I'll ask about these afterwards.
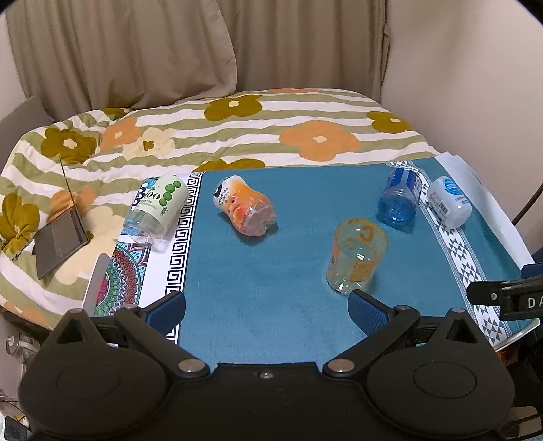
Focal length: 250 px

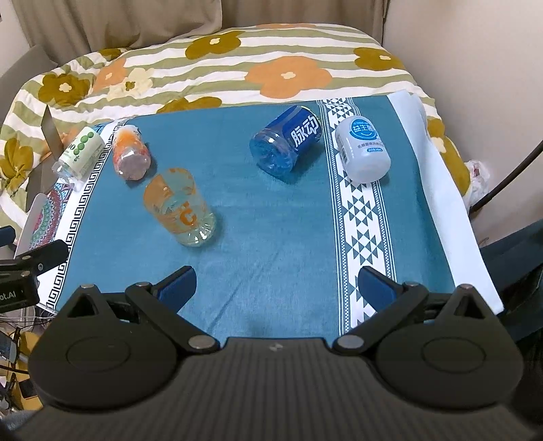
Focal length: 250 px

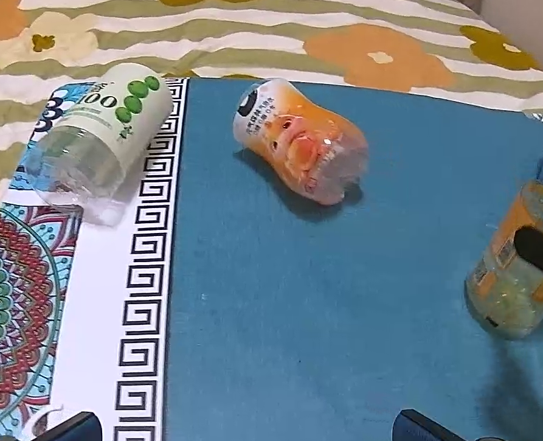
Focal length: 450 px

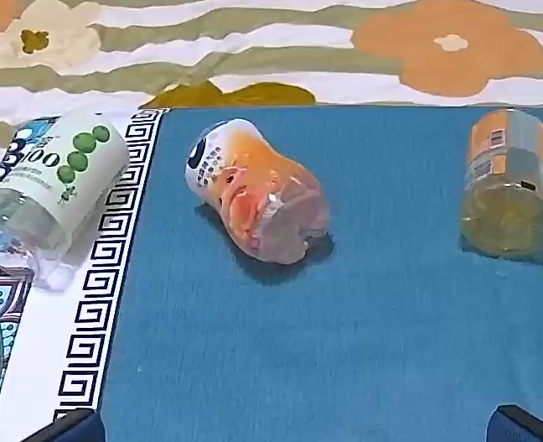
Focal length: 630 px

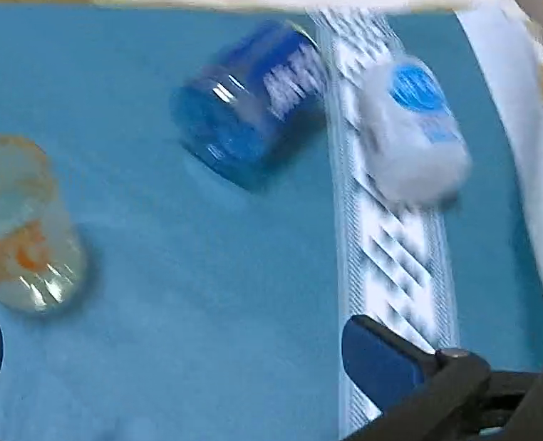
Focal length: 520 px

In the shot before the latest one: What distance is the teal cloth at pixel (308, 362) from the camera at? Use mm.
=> 333mm
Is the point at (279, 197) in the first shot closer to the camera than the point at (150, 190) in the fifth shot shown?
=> no
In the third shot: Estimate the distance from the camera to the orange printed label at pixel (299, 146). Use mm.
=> 278mm
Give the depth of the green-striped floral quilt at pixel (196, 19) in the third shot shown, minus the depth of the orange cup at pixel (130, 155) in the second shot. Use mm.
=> 567mm
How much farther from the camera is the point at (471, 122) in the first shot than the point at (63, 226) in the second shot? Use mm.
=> 366mm
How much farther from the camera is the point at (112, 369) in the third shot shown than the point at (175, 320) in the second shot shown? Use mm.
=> 157mm
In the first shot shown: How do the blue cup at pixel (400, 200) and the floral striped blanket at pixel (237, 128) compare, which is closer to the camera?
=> the blue cup
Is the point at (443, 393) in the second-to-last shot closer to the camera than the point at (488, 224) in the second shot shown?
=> yes
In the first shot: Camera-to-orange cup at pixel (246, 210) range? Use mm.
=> 324mm
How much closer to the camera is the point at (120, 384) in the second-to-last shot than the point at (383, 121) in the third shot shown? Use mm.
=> 61mm
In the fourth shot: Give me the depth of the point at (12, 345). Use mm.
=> 353mm
